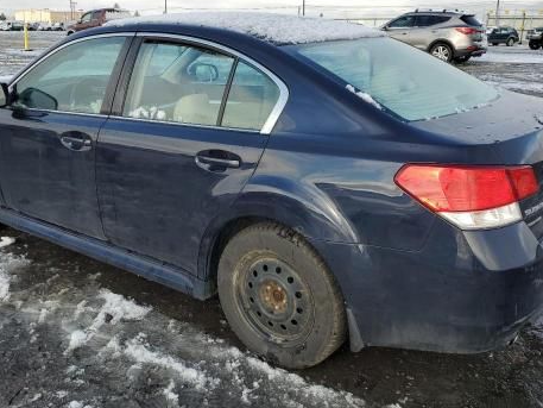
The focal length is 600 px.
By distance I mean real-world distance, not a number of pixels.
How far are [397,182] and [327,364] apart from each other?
1.08m

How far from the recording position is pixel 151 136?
3.18 metres

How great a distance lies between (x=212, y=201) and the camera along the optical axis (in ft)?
9.70

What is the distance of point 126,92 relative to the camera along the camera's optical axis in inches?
134

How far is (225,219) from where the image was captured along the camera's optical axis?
2.93 metres

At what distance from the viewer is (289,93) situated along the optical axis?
2.80 m

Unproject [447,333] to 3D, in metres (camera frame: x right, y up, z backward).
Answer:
(0.73, -0.54, -2.50)

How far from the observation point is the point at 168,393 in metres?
2.78

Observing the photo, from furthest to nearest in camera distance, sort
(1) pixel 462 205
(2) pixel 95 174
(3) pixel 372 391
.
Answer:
(2) pixel 95 174
(3) pixel 372 391
(1) pixel 462 205

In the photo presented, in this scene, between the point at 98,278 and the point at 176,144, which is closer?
the point at 176,144

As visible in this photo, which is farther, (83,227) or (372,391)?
(83,227)

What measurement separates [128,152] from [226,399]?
1399 millimetres

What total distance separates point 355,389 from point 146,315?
1.32m

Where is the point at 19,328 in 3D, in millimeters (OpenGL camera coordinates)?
(-1403, -694, -3313)

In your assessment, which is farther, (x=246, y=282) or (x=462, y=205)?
(x=246, y=282)

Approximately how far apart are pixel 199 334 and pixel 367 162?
4.69 ft

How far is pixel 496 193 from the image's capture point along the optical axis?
241 cm

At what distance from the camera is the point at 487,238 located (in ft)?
7.80

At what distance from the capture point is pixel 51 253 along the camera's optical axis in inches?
172

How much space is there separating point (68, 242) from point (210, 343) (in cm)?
121

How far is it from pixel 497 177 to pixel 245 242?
3.89 ft

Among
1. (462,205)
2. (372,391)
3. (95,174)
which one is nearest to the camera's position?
(462,205)

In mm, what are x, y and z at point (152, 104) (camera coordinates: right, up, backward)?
(-660, 554, -3309)
